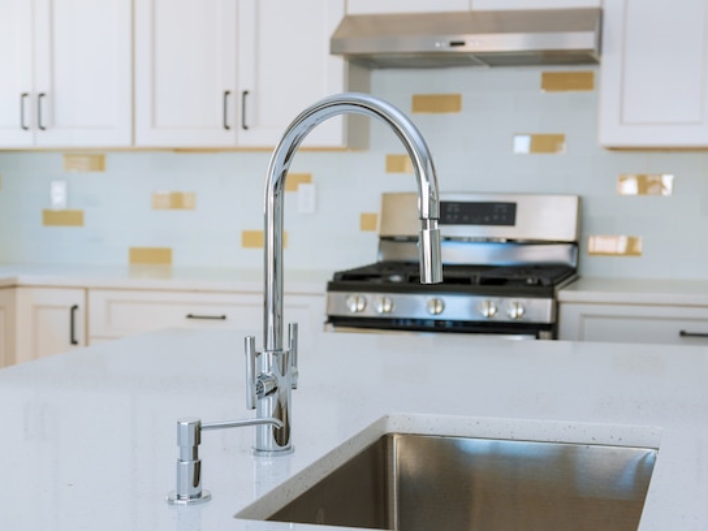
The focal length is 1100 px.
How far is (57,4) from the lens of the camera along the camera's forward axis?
4198mm

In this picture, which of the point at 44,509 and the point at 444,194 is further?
the point at 444,194

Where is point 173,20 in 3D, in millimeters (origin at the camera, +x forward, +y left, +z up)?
(4089, 670, 912)

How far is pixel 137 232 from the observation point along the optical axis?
4577mm

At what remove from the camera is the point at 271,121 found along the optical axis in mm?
3989

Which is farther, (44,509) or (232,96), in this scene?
(232,96)

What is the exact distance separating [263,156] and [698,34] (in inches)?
67.6

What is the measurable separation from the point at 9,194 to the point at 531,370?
10.9 ft

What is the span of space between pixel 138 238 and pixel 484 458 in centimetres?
323

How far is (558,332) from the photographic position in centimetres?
356

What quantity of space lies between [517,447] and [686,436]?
0.23 meters

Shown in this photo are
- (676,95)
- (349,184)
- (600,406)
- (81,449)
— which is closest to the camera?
(81,449)

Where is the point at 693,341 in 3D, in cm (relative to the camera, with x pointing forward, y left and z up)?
(346, -107, -24)

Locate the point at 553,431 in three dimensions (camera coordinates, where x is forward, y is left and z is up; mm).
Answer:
(1533, -280, -233)

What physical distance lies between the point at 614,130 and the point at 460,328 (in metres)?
0.85

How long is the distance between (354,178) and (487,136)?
0.55 m

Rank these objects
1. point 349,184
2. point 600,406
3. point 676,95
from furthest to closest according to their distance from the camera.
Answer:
point 349,184
point 676,95
point 600,406

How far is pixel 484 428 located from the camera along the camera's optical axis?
1563 mm

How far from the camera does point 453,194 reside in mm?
4163

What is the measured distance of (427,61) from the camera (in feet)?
13.2

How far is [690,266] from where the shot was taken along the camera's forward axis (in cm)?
400

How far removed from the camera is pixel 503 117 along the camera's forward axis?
415cm
